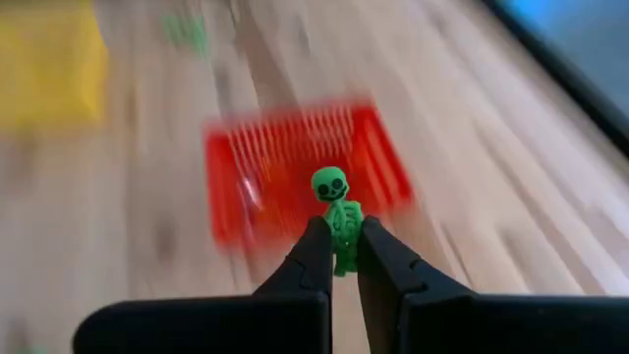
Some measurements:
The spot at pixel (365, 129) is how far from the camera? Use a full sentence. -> The spot at pixel (365, 129) has a depth from the camera of 302 millimetres.
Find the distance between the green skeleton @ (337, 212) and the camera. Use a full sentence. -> The green skeleton @ (337, 212) has a depth from the camera of 103 millimetres.
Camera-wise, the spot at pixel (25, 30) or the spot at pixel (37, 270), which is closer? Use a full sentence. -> Comparing the spot at pixel (25, 30) with the spot at pixel (37, 270), the nearer to the camera is the spot at pixel (37, 270).
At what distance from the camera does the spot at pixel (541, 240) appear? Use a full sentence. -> The estimated depth of the spot at pixel (541, 240) from the camera is 290 millimetres.
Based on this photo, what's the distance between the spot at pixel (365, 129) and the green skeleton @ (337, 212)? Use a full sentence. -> The vector from the spot at pixel (365, 129) to the green skeleton @ (337, 212) has a length of 210 millimetres.
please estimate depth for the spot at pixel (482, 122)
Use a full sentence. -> The depth of the spot at pixel (482, 122) is 366 millimetres.
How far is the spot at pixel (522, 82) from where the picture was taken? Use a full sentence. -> The estimated depth of the spot at pixel (522, 82) from the camera is 404 millimetres.
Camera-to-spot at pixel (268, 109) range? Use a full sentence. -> Along the camera's viewing axis, the spot at pixel (268, 109) is 365 millimetres out.
